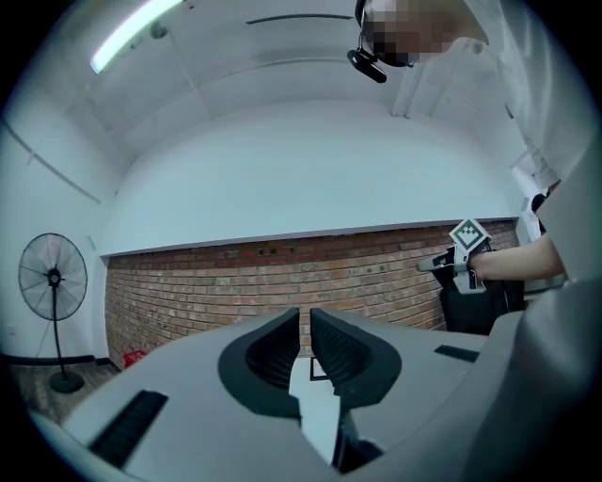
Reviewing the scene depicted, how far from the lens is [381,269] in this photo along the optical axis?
775 millimetres

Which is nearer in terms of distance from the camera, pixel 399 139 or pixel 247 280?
pixel 247 280

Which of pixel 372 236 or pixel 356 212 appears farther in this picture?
pixel 372 236

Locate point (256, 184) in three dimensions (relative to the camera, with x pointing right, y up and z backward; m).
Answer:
(-0.286, 0.344, -0.834)

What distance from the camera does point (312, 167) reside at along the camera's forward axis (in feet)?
2.822

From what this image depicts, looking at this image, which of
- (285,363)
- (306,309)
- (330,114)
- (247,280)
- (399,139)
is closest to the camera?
(285,363)

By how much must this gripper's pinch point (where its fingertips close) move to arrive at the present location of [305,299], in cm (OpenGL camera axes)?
(0.9, -27.7, -63.8)

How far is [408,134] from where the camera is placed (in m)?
0.999

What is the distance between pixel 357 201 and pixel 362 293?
0.520m

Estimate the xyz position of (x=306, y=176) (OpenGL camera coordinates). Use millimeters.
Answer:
(25, 393, -837)

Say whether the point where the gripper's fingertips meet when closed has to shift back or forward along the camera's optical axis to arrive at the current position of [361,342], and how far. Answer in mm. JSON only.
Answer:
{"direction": "back", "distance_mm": 52}

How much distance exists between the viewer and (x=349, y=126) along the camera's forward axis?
1.011 m

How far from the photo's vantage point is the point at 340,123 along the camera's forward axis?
1029mm

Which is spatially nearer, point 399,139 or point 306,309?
point 306,309

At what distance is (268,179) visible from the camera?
33.22 inches

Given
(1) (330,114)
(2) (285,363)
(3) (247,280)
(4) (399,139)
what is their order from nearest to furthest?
(2) (285,363)
(3) (247,280)
(4) (399,139)
(1) (330,114)

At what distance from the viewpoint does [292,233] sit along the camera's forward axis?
0.740 m

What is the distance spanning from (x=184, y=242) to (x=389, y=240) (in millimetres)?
1296

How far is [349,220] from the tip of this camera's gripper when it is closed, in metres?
0.689

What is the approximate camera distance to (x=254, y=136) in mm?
1010

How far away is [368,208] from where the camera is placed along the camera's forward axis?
0.754 m

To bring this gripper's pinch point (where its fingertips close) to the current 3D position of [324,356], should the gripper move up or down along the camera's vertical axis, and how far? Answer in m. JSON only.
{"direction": "down", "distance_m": 0.032}

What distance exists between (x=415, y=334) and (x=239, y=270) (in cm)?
89.3

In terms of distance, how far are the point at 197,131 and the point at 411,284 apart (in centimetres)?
244.3

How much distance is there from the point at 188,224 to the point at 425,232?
5.321 feet

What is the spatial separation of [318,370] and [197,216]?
42.74 inches

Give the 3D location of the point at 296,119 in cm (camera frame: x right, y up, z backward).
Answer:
(-4.9, 110.8, -107.3)
